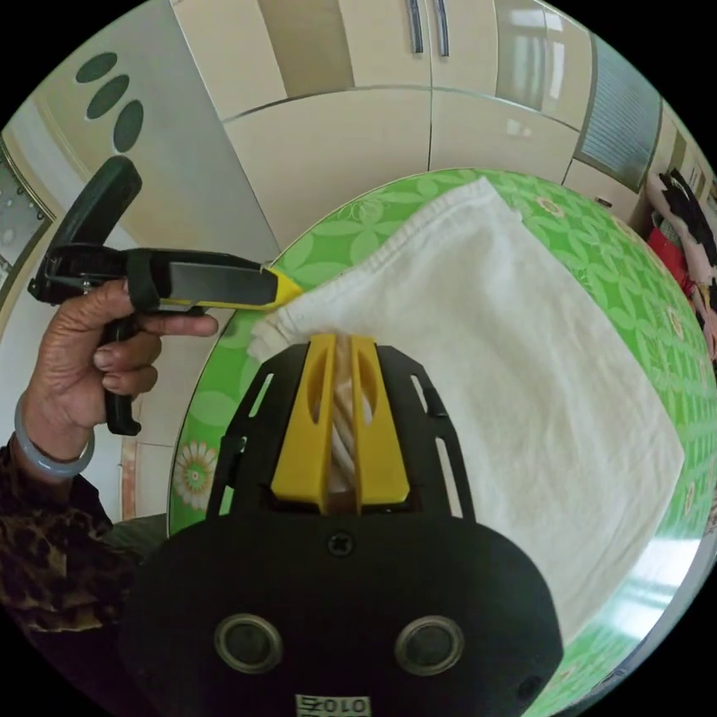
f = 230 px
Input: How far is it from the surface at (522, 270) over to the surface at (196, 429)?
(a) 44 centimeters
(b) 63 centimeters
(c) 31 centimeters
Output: (c) 31 centimeters
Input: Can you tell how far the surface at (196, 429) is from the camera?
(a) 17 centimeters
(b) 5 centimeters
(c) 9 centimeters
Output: (a) 17 centimeters
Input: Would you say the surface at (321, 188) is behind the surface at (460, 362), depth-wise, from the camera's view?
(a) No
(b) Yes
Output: (b) Yes
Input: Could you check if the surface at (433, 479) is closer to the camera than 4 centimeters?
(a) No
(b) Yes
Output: (a) No
